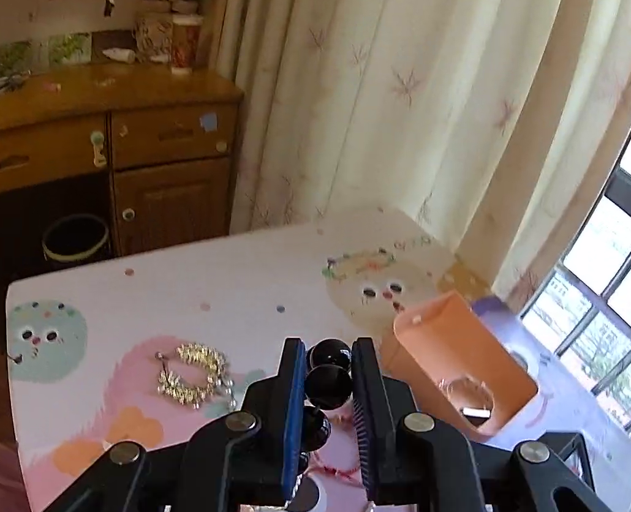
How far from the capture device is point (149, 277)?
1.450ft

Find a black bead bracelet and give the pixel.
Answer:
[328, 383]

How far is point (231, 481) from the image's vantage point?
0.061 metres

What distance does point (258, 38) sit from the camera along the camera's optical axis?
0.803 metres

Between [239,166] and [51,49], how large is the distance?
0.818m

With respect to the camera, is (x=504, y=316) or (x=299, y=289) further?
(x=504, y=316)

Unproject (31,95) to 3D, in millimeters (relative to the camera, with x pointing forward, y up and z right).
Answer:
(681, 402, -714)

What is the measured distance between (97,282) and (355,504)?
15.04 inches

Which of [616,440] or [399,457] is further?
[616,440]

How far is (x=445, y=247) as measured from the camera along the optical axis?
0.640 m

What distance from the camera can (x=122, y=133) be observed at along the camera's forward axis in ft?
2.505

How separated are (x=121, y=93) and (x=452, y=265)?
2.687 feet

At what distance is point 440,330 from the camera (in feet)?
1.567

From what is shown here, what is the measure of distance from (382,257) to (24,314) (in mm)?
509

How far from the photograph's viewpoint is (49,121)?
0.635 m

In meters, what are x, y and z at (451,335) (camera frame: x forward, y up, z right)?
(0.473, -0.106, 0.181)

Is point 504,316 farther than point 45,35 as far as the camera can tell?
No

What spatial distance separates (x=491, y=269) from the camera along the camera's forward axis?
1.856ft
